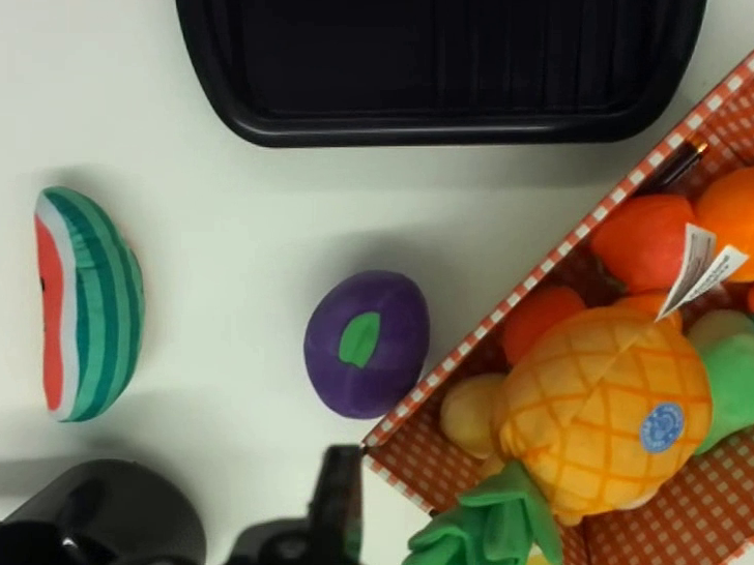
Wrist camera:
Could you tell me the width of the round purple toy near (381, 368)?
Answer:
6.6cm
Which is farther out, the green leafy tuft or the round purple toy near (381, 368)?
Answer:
the round purple toy
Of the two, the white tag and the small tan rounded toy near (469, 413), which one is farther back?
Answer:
the small tan rounded toy
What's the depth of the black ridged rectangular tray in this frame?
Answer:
38.8cm
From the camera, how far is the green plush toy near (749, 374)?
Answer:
37.8cm
